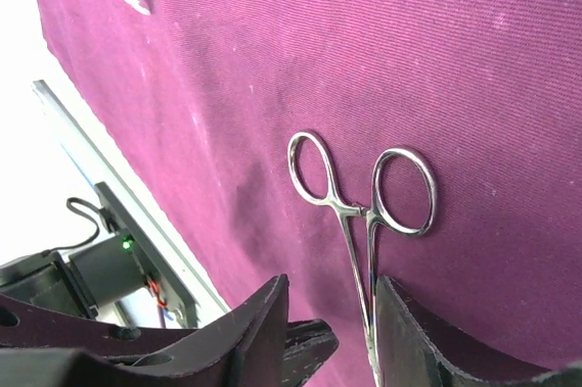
1. Is the gripper more to the left than the cloth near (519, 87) is?
yep
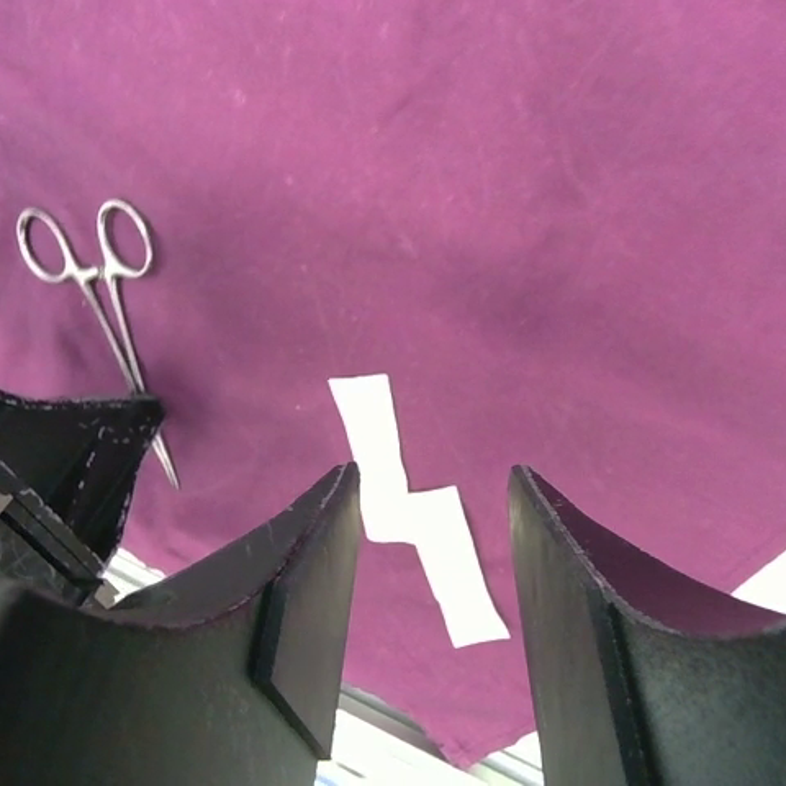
2. Is the gripper more to the left than the cloth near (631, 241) is?
yep
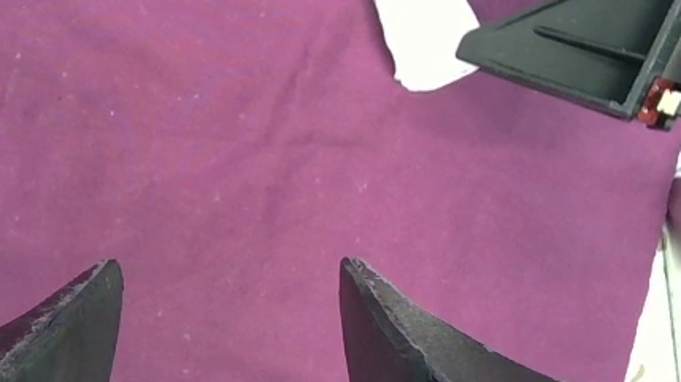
3. Is the gripper more to the left than the purple cloth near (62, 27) is?
nope
